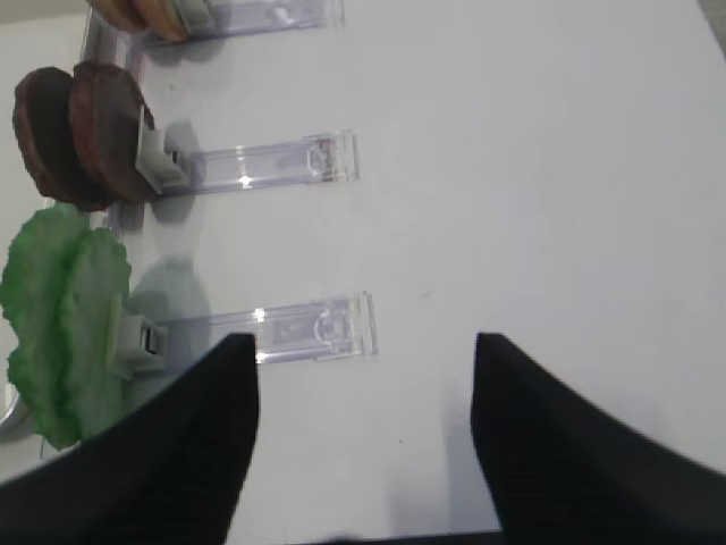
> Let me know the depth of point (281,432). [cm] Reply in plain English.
Somewhere near 31.5 centimetres.
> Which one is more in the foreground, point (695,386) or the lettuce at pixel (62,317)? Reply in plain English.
The lettuce at pixel (62,317) is in front.
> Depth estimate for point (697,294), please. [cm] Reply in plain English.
It's roughly 32.6 centimetres from the lens.
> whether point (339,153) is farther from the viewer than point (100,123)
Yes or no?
yes
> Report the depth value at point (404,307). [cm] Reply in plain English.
Its depth is about 33.9 centimetres.
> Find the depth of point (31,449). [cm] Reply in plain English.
It's 32.6 centimetres away.
